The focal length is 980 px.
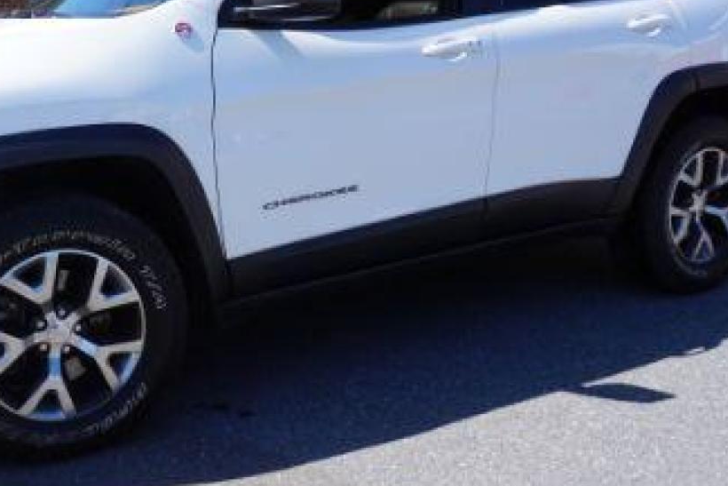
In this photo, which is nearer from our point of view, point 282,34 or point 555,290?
point 282,34

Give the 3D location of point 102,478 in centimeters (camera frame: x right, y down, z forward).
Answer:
(-80, 72, 295)

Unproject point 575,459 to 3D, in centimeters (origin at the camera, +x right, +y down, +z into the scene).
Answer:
(64, 66, 314)

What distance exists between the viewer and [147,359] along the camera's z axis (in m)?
3.14

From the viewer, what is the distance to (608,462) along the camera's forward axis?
3.13 m

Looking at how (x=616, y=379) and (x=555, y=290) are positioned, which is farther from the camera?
(x=555, y=290)

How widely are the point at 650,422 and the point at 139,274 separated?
5.77 feet

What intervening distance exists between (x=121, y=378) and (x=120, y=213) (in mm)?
533

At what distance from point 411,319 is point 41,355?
1913mm

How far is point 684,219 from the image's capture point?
4817 mm

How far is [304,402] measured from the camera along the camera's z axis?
3.54 meters

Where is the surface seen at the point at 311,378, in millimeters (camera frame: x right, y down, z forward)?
(-206, 517, 3763)

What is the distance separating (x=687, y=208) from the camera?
4.82 meters

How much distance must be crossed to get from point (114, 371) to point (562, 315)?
222 cm

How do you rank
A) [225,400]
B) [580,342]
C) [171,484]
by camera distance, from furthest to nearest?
[580,342] > [225,400] > [171,484]

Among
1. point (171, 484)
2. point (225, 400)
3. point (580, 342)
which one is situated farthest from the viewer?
point (580, 342)

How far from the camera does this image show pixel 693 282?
15.8 feet

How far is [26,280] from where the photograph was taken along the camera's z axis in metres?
2.90

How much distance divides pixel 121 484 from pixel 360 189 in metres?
1.32

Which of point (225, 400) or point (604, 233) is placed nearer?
point (225, 400)

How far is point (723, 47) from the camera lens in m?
4.77

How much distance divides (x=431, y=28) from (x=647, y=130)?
1.26 metres

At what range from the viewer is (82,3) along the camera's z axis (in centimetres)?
361
